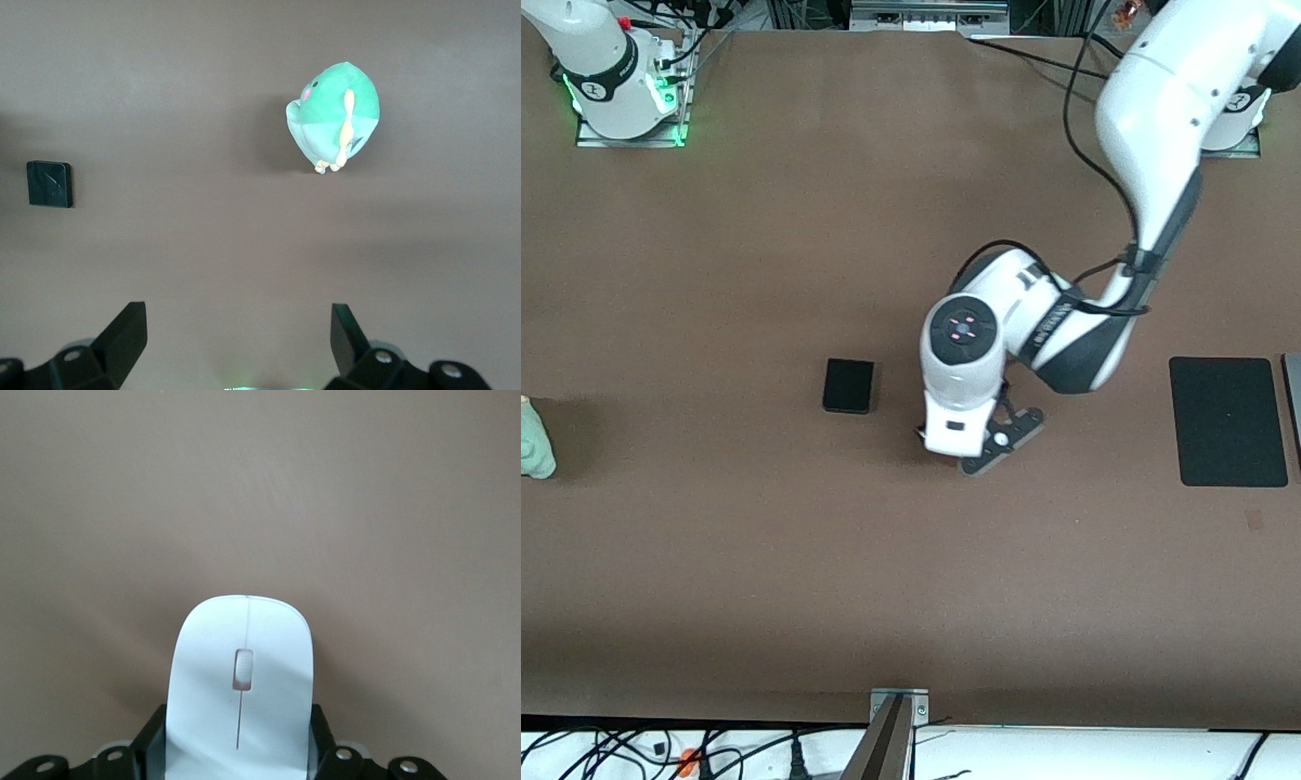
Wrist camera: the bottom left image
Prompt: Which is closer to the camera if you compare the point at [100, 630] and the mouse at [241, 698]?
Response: mouse at [241, 698]

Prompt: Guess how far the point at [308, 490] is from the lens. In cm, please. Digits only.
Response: 21.5

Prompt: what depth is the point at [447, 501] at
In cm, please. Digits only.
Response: 21.1

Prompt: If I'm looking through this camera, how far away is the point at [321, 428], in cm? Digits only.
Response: 21.2

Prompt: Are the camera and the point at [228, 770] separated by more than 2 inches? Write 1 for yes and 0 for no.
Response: 1

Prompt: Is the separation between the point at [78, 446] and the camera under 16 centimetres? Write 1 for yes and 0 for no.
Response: 0

